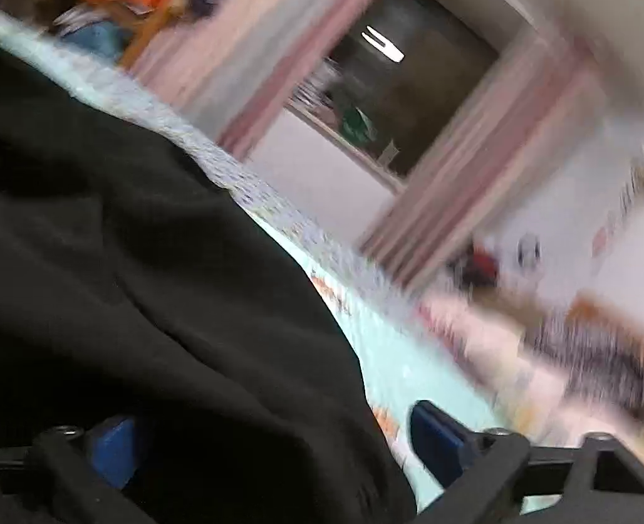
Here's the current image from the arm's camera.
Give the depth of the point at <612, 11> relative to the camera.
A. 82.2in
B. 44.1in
A
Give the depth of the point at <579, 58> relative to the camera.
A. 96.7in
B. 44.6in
A
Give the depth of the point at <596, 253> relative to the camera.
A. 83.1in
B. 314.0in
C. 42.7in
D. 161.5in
A
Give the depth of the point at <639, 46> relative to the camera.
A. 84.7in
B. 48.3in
A
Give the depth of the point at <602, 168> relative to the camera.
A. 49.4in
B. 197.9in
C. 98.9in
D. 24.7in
C
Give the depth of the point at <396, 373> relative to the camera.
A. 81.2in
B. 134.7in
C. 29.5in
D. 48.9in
C
